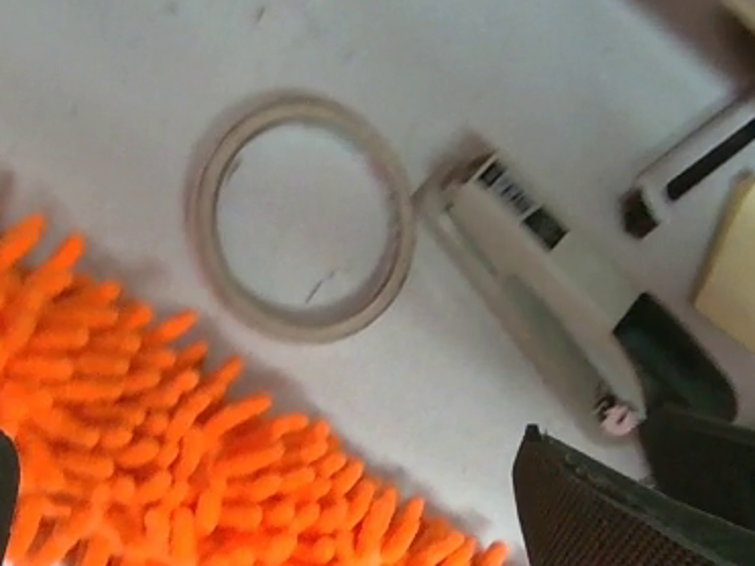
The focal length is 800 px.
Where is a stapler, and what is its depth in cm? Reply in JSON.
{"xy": [605, 345], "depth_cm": 31.3}
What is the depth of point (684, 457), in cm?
21.5
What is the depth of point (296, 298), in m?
0.31
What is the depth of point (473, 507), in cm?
34.1
